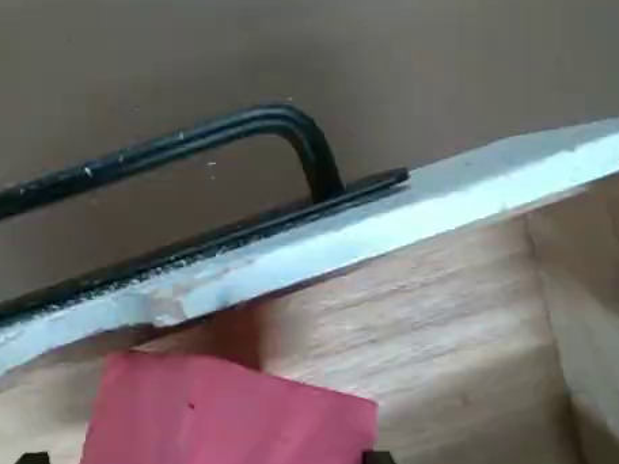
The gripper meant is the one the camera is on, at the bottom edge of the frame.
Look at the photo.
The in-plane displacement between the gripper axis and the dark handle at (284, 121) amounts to 1 inch right and 4 inches up.
